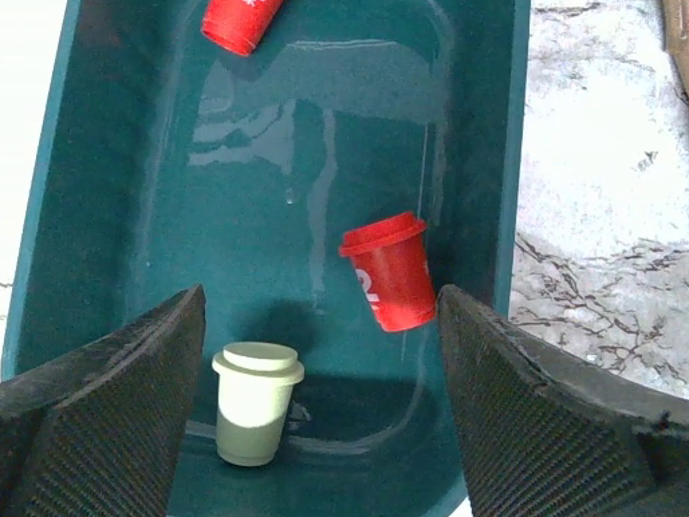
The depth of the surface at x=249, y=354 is 21 cm.
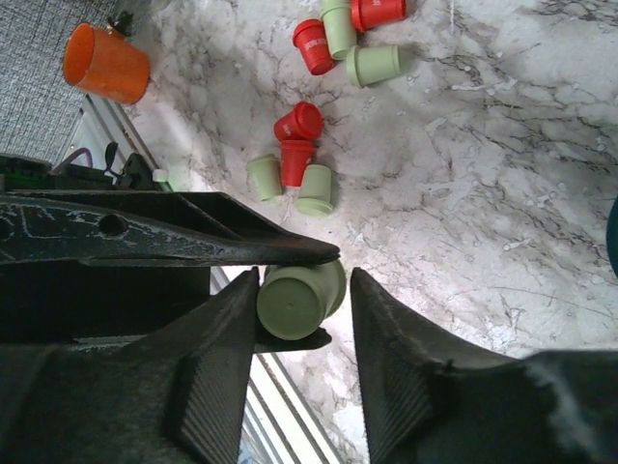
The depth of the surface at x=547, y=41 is 27 cm.
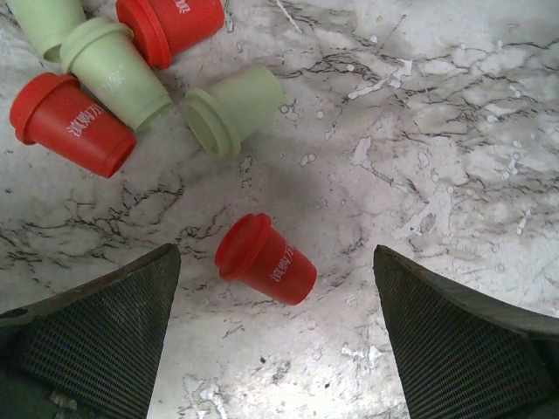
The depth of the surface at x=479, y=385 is 7 cm.
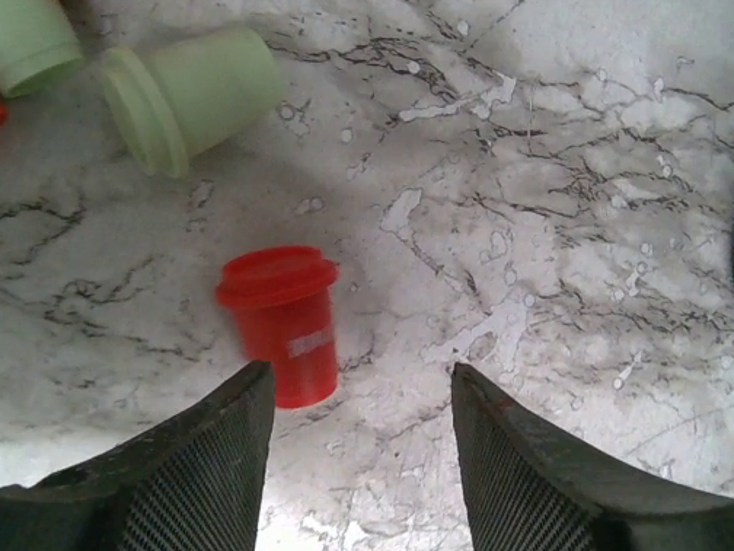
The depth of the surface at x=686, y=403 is 24 cm.
